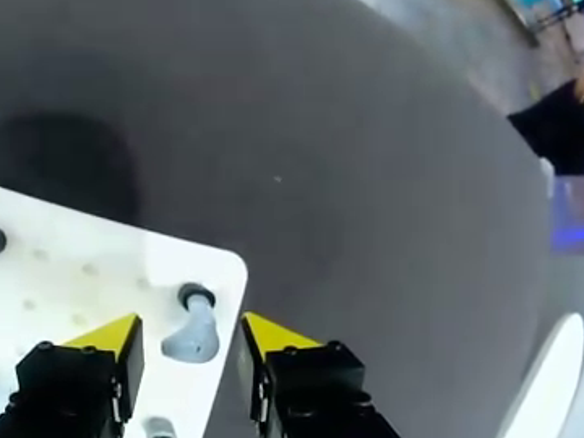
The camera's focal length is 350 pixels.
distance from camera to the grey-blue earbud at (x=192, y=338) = 9 cm
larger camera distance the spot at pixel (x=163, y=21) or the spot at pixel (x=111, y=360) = the spot at pixel (x=163, y=21)
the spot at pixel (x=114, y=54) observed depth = 12 cm
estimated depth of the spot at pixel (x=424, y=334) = 19 cm
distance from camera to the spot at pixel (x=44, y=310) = 10 cm
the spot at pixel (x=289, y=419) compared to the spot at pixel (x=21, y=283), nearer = the spot at pixel (x=289, y=419)
